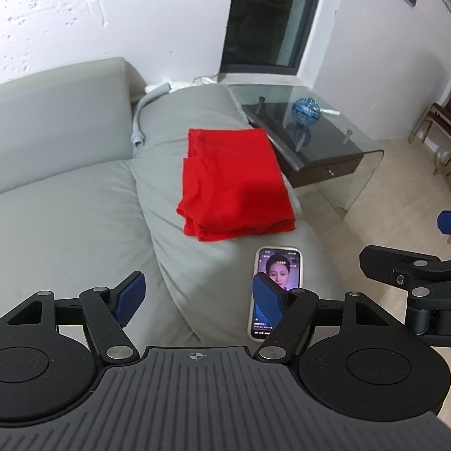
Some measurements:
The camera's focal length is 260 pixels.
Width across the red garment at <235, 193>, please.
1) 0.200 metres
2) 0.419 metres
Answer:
1)
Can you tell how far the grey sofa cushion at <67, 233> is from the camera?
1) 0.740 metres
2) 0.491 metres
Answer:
2)
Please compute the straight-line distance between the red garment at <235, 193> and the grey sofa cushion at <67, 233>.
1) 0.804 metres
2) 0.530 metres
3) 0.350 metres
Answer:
3)
